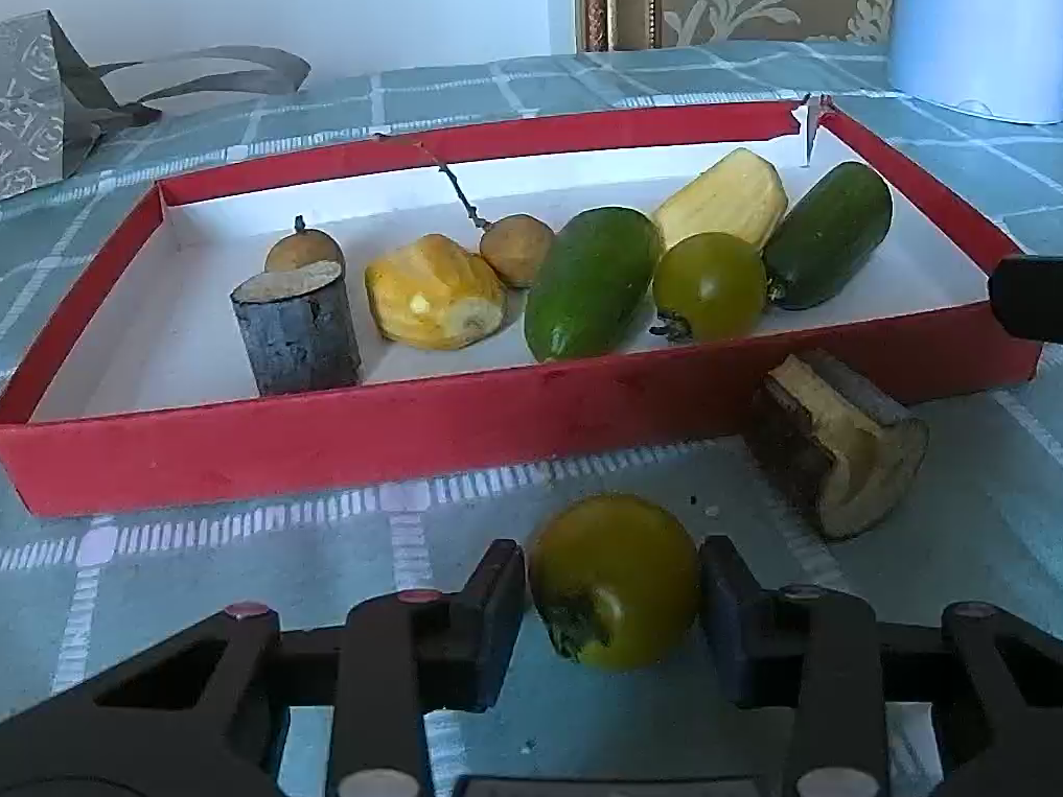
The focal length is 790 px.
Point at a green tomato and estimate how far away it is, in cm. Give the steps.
Pixel: (708, 283)
Endpoints: (653, 287), (766, 287)
Apparent size = 766 − 653 = 113 px
Physical size ≈ 3.5 cm
Depth = focal length × physical size ÷ apparent size = 790 × 3.5 ÷ 113 = 24.5 cm
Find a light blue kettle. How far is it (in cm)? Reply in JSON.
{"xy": [992, 32], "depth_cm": 46.9}
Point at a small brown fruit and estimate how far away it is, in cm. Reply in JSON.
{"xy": [515, 244], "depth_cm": 26.3}
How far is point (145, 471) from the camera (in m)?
0.176
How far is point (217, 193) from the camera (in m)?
0.316
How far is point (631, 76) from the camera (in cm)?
54.5
